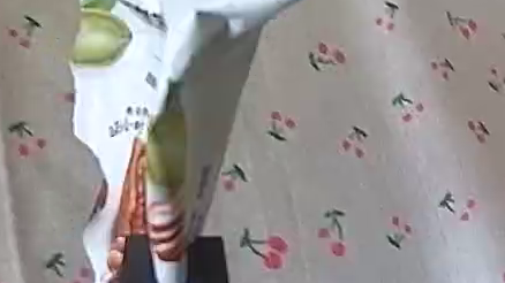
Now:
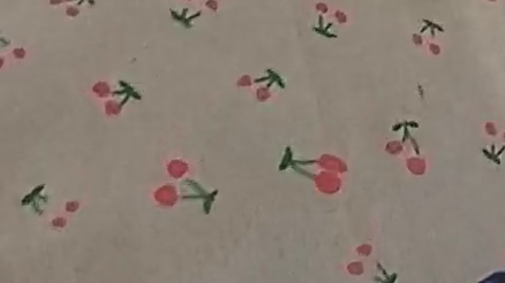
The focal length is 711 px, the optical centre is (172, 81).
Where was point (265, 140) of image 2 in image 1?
out of view
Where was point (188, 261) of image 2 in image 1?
out of view
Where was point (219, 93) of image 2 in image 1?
out of view
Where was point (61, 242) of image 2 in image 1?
out of view
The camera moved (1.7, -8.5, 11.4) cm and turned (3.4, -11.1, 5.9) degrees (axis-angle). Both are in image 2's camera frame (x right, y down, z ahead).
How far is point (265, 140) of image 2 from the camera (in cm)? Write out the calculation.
Match in image 1: out of view, so can't triangulate
Estimated depth ≈ 17.9 cm
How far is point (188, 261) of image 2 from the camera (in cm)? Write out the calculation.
Match in image 1: out of view, so can't triangulate
Estimated depth ≈ 16.1 cm
